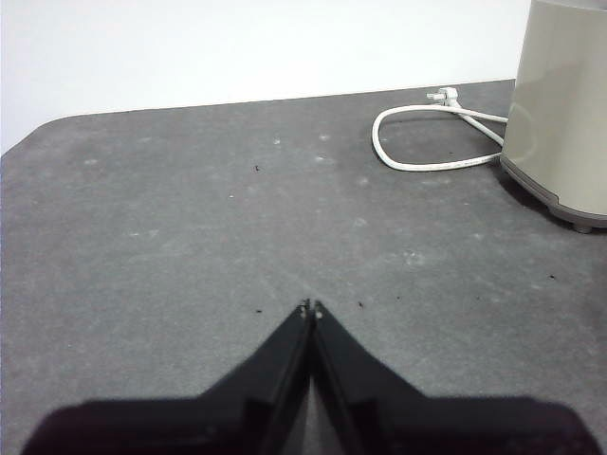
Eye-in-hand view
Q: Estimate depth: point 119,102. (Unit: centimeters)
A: About 71.8 cm.
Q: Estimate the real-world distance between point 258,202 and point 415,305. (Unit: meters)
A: About 0.204 m.
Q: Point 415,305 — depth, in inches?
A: About 12.0 in.
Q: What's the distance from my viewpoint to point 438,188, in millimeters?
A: About 446 mm.
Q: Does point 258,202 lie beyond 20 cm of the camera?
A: Yep.
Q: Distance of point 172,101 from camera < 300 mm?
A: Nope.
